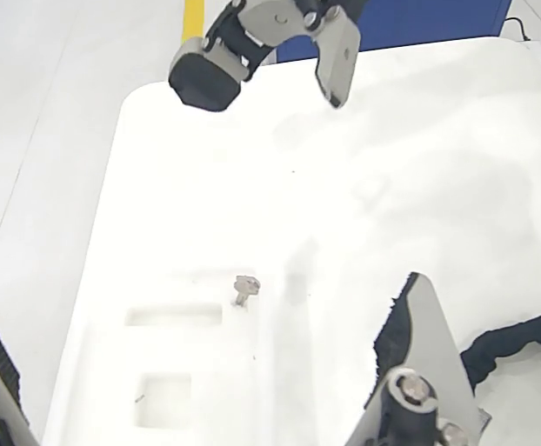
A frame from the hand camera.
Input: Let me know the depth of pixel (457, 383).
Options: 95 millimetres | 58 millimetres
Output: 95 millimetres
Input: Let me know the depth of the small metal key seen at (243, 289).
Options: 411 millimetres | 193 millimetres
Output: 411 millimetres
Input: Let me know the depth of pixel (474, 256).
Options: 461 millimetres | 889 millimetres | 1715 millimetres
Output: 461 millimetres
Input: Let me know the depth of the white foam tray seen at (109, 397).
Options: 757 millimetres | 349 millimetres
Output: 349 millimetres
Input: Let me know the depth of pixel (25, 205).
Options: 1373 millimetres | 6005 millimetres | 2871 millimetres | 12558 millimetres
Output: 1373 millimetres
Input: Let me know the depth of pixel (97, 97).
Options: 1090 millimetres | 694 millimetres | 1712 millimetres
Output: 1712 millimetres
